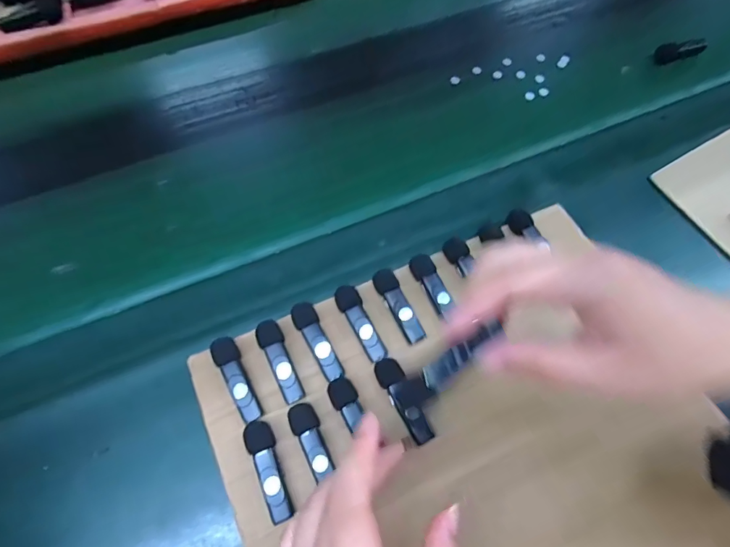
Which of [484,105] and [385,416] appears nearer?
[385,416]

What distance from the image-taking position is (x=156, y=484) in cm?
30.3

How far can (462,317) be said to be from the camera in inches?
8.39

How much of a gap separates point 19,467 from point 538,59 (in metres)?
0.62

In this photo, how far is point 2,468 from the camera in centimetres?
29.7

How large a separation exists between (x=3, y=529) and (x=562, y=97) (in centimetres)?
61.9

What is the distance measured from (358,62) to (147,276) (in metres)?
0.34

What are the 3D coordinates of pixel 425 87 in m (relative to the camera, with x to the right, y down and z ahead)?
(0.069, -0.211, 0.496)

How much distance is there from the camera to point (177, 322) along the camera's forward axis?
1.187 feet

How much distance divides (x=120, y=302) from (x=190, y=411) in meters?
0.12

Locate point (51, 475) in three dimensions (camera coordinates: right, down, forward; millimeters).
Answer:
(-215, 138, 299)

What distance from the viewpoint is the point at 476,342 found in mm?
215

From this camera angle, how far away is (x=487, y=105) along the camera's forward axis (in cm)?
47.9

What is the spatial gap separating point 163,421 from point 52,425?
7.7 centimetres

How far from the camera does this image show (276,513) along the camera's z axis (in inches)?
11.10

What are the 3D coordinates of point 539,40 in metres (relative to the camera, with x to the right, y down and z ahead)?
(0.206, -0.275, 0.517)

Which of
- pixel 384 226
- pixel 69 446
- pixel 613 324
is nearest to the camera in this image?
pixel 613 324

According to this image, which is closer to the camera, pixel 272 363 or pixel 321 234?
pixel 272 363

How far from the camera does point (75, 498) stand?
0.30 metres

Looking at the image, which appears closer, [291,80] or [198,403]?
[198,403]

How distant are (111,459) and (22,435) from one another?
66 millimetres

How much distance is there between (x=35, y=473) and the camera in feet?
0.98

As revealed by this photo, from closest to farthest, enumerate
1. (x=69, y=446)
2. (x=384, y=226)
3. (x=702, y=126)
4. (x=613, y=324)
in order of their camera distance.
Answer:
(x=613, y=324), (x=69, y=446), (x=384, y=226), (x=702, y=126)
